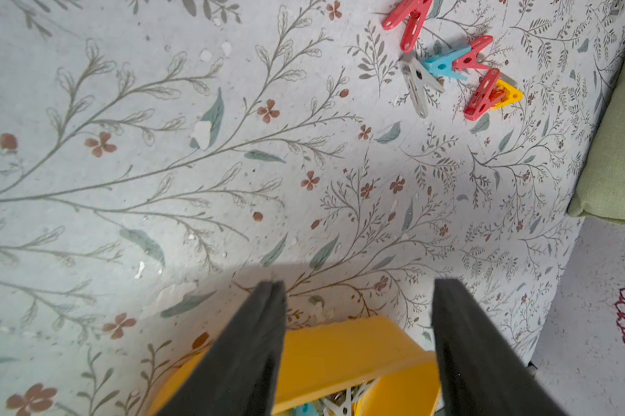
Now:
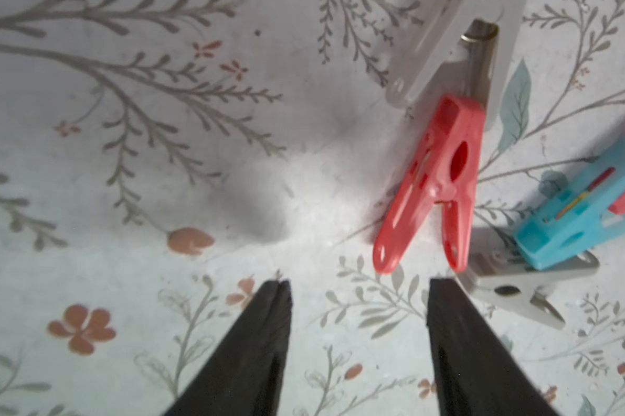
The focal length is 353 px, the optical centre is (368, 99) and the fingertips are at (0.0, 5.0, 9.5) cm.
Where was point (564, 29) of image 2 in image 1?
out of view
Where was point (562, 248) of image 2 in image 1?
[438, 68]
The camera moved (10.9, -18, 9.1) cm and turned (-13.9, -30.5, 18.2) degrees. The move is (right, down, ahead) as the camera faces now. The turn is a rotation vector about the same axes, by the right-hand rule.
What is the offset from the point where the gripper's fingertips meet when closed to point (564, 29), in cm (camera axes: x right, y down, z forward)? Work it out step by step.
Match in image 1: out of view, so can't triangulate
Depth ≈ 11.3 cm
Right of the camera = (x - centre x) * depth / focal length = (564 - 368) * 11.3 / 353 = 6.3 cm
Down from the camera = (y - centre y) * depth / focal length = (29 - 99) * 11.3 / 353 = -2.2 cm
Offset = (right, down, depth) - fingertips = (6.3, -2.2, 11.3) - (0.0, 5.0, 9.5) = (6.3, -7.2, 1.8) cm
Is that point where the fingertips would close? no
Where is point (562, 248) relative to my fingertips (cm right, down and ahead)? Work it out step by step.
Match in image 1: (438, 68)
Lens distortion: small
With the camera's turn undone = (438, 68) rotated by (13.9, 30.5, -18.2) degrees = (657, -114)
Parallax in y = -114 - 248 = -362 px
Pixels from centre = -114 - 99 = -213 px
Depth = (focal length * move down - pixels from centre * move ahead) / parallax = (353 * (-18) - (-213) * 9.1) / (-362) = (-6354 - (-1938.3)) / (-362) = -4415.7 / (-362) = 12.2 cm
Right of the camera ≈ 6.8 cm
Down from the camera ≈ 4.9 cm
Offset = (right, down, depth) - fingertips = (6.8, 4.9, 12.2) - (0.0, 5.0, 9.5) = (6.8, -0.1, 2.7) cm
Is that point where the fingertips would close? no
